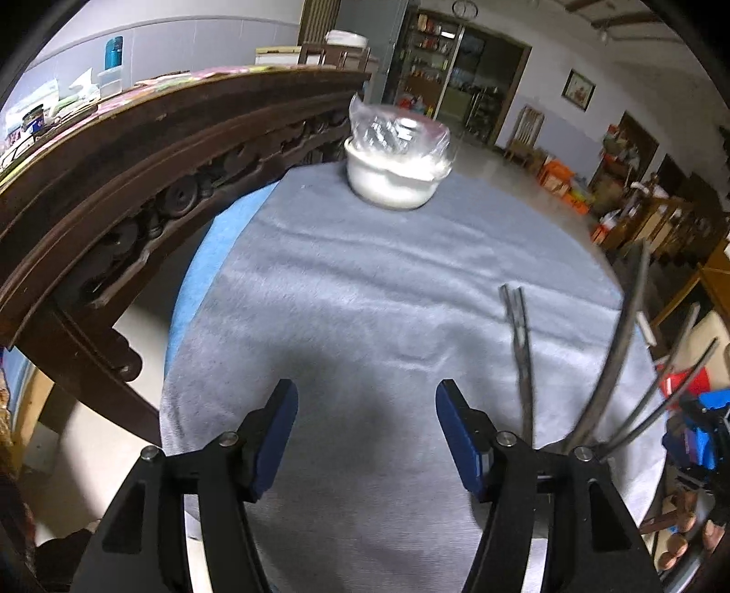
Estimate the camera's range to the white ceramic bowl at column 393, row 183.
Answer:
~389 mm.
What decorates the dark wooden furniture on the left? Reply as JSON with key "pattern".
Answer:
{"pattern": "carved scrollwork"}
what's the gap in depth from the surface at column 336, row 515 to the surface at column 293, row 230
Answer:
~186 mm.
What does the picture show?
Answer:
A gripper's black fingers reach over a table with a grey cloth holding a pair of dark sticks and a white bowl with clear plastic in it, in a cluttered room with carved dark wooden furniture.
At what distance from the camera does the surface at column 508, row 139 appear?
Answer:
~3327 mm.
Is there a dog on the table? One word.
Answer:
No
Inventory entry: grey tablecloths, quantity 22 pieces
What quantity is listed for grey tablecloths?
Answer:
22 pieces
